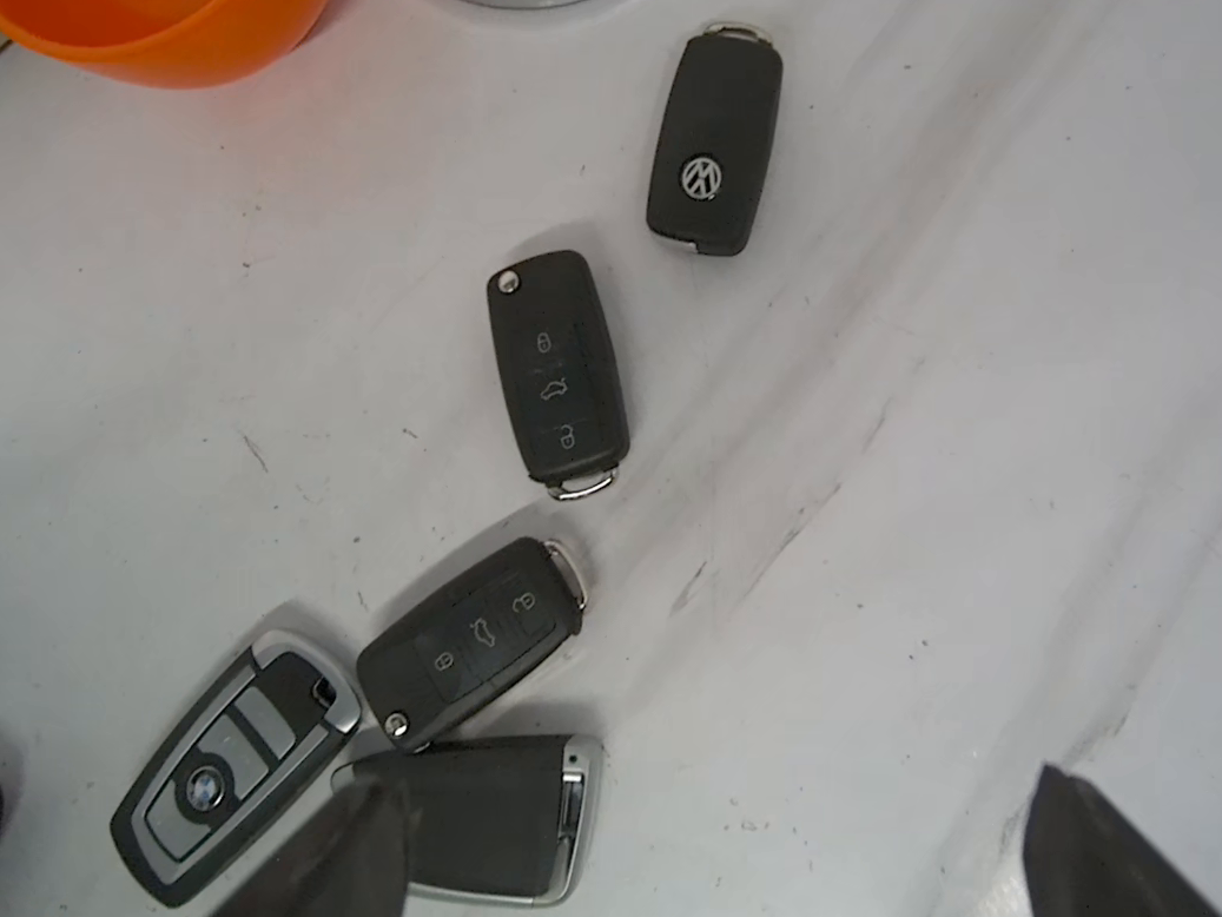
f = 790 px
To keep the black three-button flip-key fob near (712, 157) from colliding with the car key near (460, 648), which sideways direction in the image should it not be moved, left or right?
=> Left
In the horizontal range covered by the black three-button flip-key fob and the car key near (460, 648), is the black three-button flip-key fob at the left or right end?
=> Right
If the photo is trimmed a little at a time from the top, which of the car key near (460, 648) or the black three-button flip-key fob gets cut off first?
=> The black three-button flip-key fob
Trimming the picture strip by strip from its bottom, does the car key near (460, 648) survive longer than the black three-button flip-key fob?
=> No
